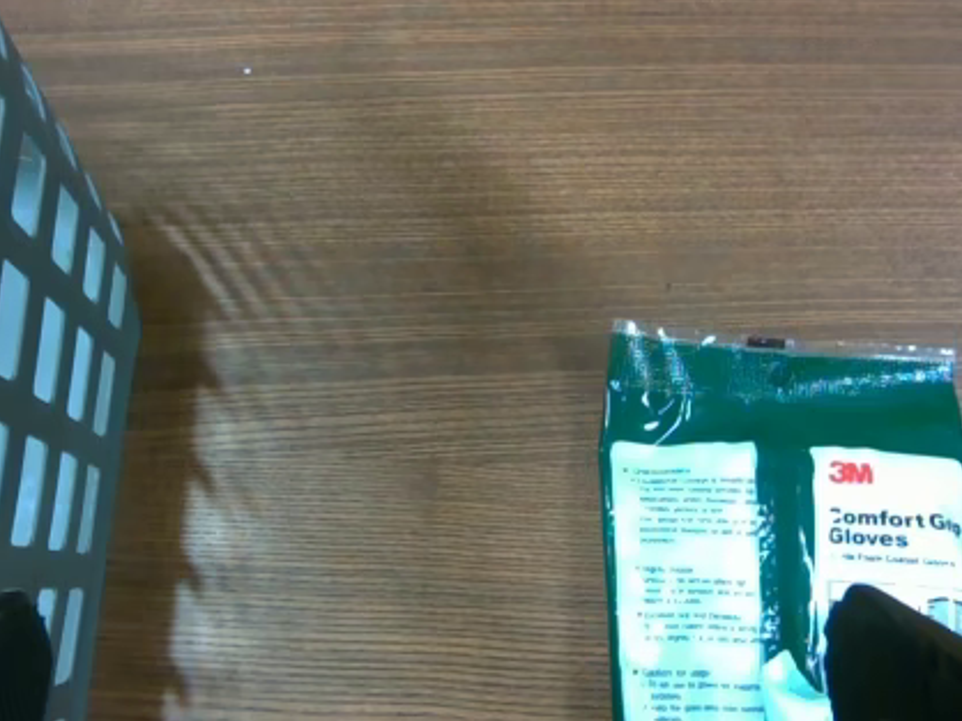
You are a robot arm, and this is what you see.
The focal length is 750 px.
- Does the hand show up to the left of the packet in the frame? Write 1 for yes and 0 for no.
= 1
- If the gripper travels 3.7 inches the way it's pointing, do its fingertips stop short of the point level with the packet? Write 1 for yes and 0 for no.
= 1
